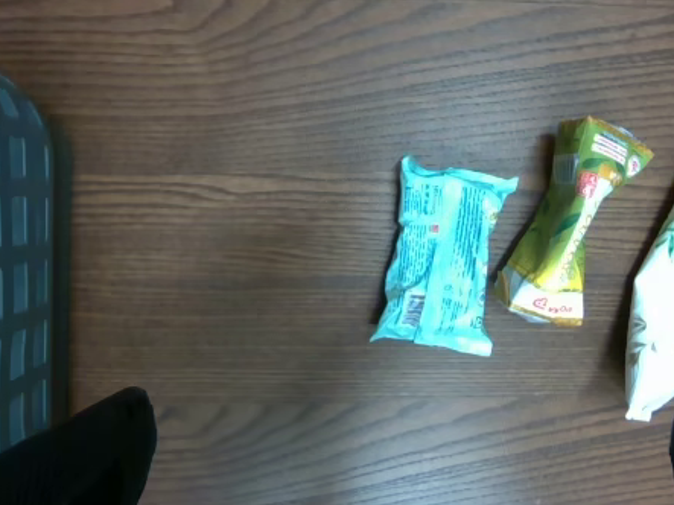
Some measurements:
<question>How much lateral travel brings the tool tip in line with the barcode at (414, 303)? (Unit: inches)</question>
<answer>right by 0.3 in</answer>
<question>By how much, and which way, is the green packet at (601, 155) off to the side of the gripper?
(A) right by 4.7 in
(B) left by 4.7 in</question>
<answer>(A)</answer>
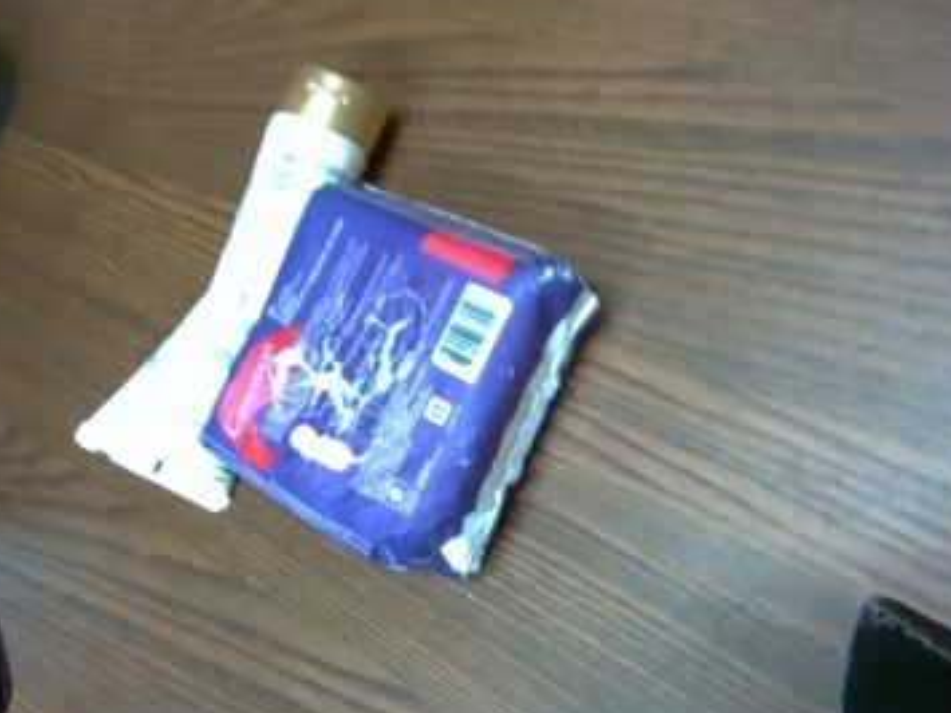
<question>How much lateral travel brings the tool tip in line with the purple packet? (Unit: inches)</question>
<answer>left by 0.5 in</answer>
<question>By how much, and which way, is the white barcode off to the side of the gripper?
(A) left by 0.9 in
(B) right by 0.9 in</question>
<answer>(B)</answer>
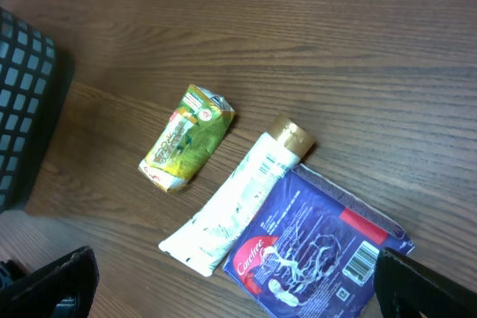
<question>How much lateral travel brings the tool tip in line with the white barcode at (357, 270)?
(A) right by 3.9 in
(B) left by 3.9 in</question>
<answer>(A)</answer>
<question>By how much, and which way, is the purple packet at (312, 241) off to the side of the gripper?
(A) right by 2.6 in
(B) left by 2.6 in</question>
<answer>(A)</answer>
